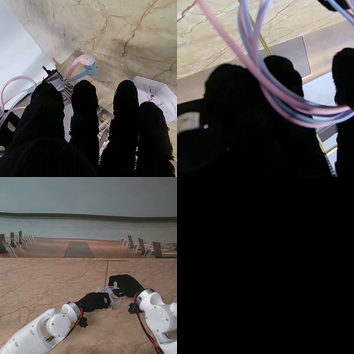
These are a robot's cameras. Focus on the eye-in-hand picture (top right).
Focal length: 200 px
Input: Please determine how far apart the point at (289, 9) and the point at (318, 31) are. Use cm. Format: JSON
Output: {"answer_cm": 26.7}
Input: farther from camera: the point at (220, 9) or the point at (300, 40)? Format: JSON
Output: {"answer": "point at (300, 40)"}
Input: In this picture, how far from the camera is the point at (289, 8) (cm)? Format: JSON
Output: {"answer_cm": 41.7}
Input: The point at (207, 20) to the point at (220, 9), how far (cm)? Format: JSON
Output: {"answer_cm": 2.9}
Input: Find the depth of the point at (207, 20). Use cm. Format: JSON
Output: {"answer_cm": 34.3}
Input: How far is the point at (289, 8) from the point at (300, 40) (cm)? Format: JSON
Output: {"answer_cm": 22.2}
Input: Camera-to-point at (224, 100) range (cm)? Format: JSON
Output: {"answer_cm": 8.4}
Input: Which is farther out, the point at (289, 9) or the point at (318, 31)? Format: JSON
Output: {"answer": "point at (318, 31)"}
